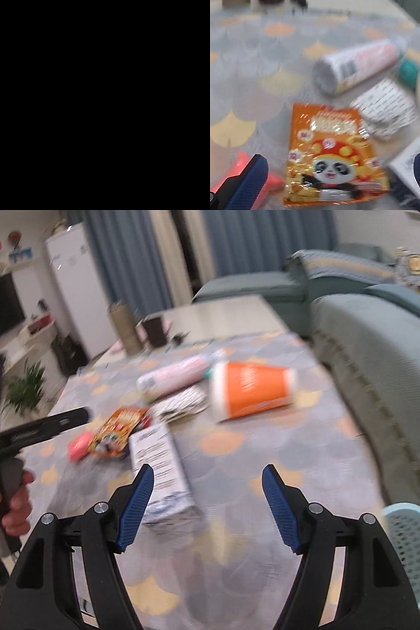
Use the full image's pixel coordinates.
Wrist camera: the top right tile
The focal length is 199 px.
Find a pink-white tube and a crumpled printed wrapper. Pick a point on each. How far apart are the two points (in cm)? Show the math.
Pink-white tube: at (357, 65), depth ≈ 23.9 cm
Crumpled printed wrapper: at (387, 112), depth ≈ 24.2 cm
Offset in the image plane ≈ 6.8 cm
Depth offset = 24.2 - 23.9 = 0.3 cm
Total distance = √(offset in the image plane² + depth offset²) = √(6.8² + 0.3²) = 6.8 cm
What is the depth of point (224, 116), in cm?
19.8
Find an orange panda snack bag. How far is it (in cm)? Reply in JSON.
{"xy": [332, 156], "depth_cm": 17.4}
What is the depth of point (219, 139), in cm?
17.9
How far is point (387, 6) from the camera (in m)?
0.54
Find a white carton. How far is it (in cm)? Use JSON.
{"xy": [408, 179], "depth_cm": 16.1}
